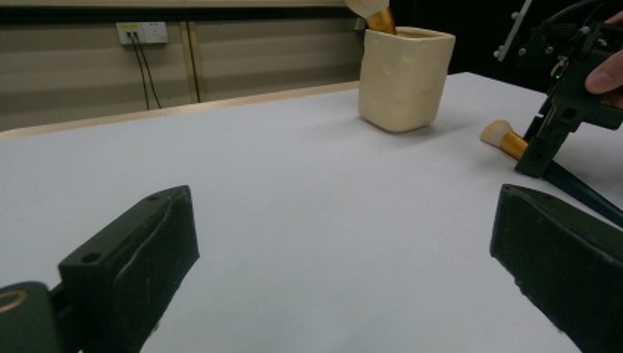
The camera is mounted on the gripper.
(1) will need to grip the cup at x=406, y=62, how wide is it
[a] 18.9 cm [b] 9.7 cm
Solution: b
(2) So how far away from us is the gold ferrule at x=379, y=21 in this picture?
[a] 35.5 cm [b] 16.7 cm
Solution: a
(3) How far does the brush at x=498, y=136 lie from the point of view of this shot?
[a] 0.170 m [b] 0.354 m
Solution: b
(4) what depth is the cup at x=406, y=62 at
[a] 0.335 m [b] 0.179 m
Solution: a
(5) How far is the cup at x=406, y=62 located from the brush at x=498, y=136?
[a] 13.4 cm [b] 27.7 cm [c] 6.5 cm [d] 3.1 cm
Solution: a
